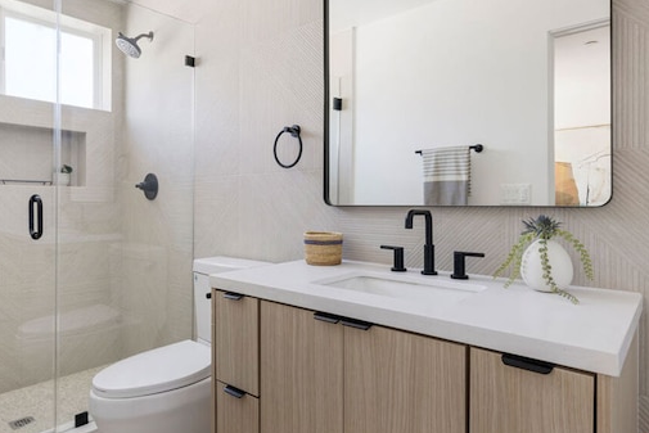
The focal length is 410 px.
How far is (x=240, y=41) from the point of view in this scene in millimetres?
2033

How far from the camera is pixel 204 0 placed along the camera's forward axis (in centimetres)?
222

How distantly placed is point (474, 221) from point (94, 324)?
205cm

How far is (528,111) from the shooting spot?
49.2 inches

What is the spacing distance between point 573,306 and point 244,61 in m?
1.72

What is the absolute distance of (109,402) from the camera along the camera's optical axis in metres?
1.37

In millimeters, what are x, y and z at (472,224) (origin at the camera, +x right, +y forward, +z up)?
(469, 1360, -24)

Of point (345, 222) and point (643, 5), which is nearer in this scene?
point (643, 5)

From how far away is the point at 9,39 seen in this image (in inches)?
80.4

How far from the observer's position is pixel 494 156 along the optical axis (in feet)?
4.34

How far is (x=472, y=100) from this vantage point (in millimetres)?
1353

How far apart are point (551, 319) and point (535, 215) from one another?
1.53 feet

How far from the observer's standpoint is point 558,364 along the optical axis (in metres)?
0.73

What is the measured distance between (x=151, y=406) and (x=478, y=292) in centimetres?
114

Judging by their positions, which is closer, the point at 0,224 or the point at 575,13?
the point at 575,13

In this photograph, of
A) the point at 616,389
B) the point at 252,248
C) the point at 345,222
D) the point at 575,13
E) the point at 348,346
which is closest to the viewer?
the point at 616,389

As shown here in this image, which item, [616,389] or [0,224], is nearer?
[616,389]

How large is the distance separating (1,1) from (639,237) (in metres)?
3.08

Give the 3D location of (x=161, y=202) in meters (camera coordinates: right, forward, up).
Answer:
(-0.93, 2.27, 0.08)

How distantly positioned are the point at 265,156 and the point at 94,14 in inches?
50.3

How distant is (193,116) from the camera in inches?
90.2

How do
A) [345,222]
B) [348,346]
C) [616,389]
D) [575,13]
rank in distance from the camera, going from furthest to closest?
[345,222], [575,13], [348,346], [616,389]

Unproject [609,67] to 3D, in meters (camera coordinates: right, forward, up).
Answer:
(0.74, 1.13, 0.39)
